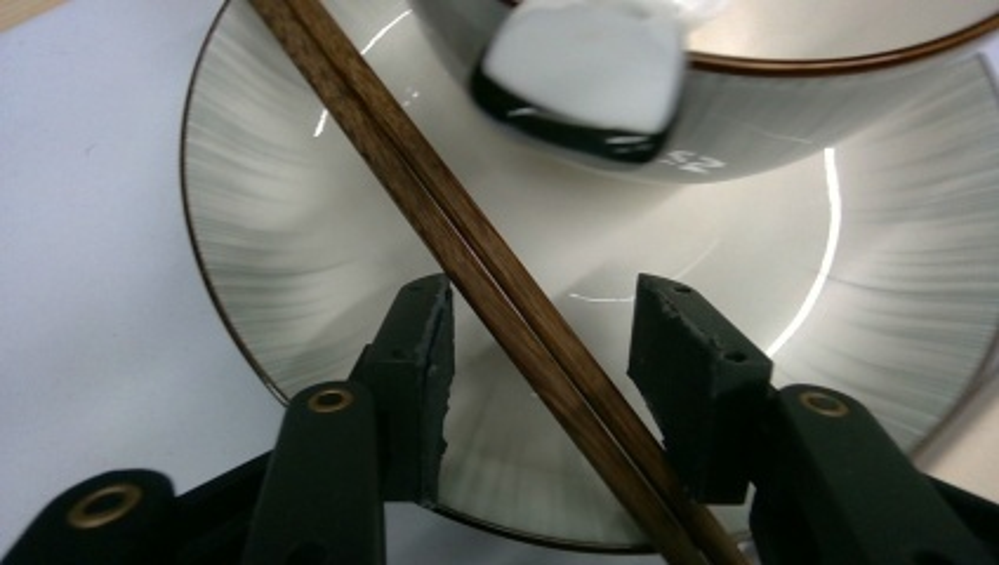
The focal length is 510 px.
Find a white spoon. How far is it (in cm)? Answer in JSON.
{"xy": [583, 71], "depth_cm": 4.2}
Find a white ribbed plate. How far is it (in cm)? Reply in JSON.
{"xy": [293, 222], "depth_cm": 12.2}
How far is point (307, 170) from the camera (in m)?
0.129
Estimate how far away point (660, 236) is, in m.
0.129
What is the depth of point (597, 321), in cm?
12.3
